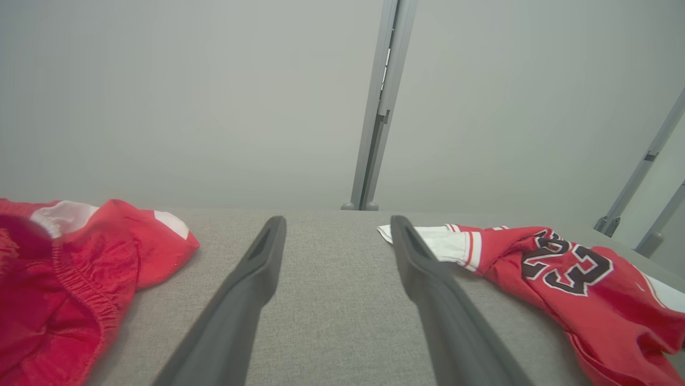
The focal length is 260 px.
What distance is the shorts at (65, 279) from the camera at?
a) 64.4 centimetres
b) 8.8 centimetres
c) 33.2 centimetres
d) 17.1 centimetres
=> d
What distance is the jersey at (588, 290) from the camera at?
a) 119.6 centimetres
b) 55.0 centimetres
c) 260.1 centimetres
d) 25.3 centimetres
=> d
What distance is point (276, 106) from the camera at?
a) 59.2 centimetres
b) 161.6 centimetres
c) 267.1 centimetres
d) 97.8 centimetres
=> a
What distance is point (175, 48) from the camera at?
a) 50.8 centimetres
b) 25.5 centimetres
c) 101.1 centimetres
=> a
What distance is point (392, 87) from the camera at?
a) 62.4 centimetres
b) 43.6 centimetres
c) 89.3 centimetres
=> a
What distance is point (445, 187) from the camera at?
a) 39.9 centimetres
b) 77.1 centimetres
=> b
